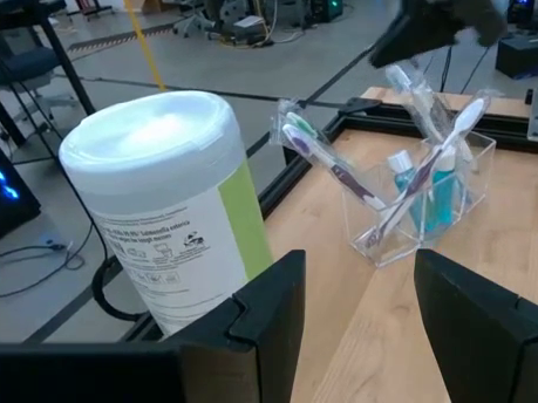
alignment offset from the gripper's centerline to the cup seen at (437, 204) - right 11.3 cm, down 9.4 cm
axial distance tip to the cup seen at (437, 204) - 28.7 cm
